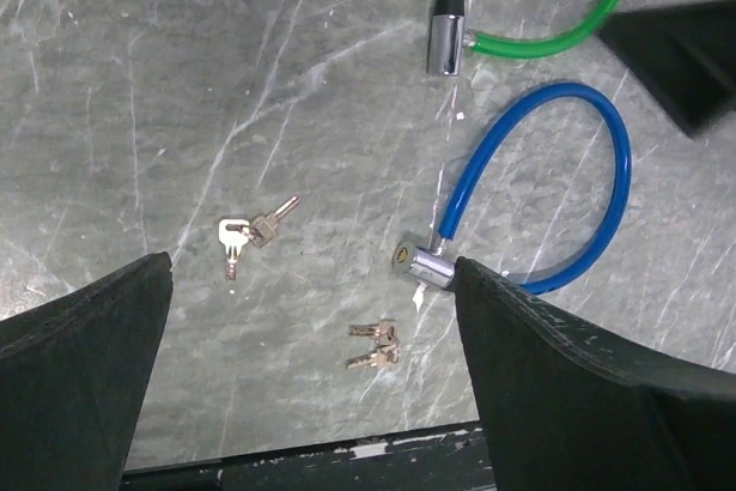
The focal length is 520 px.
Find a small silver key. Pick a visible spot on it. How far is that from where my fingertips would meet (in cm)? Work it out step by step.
Where the fingertips would meet: pixel (310, 267), depth ≈ 14.9 cm
Small silver key: pixel (232, 226), depth ≈ 32.3 cm
Ahead = object depth − fingertip depth = 32.3 − 14.9 = 17.4 cm
Right of the fingertips ≈ -5.5 cm
Down from the fingertips ≈ -0.5 cm
Distance = √(ahead² + right² + down²) = √(17.4² + (-5.5)² + (-0.5)²) = 18.3 cm
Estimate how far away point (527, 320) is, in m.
0.096
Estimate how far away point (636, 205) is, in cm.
50.0
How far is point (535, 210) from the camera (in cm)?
43.9
